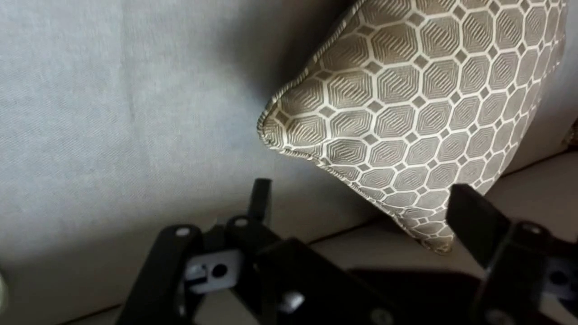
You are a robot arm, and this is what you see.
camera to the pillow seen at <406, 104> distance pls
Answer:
36.2 cm
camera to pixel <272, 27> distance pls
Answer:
38.7 cm
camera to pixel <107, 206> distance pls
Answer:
36.2 cm
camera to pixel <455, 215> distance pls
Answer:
15.3 cm
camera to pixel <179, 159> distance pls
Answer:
38.6 cm
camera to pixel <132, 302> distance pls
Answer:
8.0 cm
